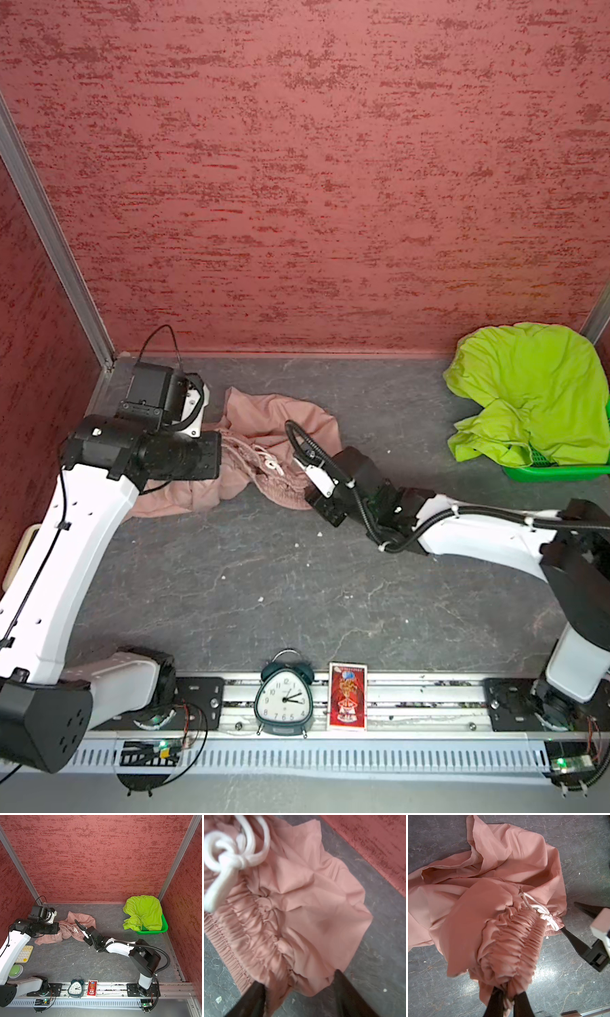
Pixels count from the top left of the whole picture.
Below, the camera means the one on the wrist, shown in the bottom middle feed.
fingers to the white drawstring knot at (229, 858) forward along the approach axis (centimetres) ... 2.0
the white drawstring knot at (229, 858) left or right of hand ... left
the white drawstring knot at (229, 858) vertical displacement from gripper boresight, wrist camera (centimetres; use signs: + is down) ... -8.3
